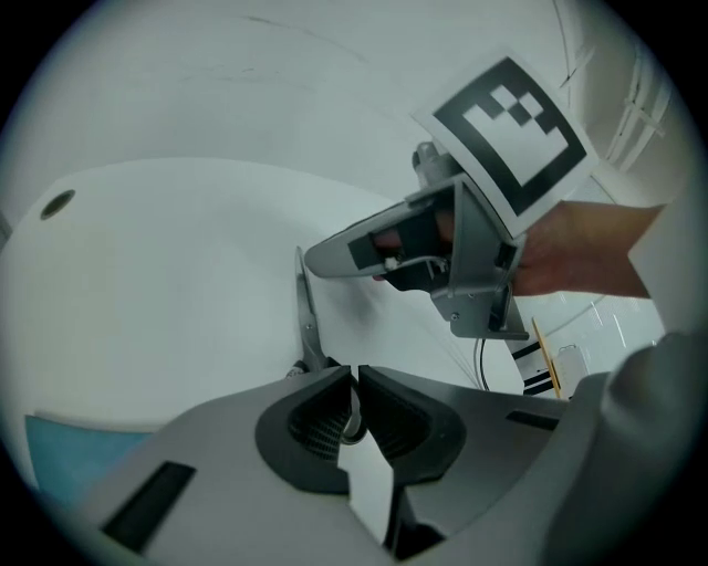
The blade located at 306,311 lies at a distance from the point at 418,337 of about 13 cm.
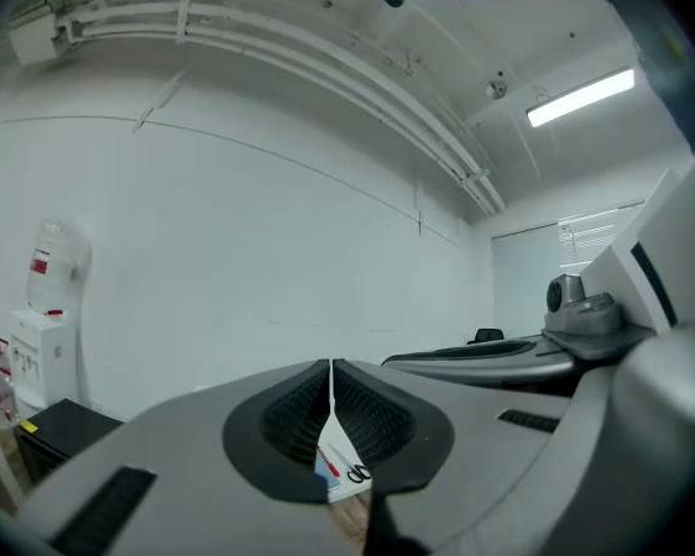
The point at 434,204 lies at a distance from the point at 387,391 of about 244 cm.
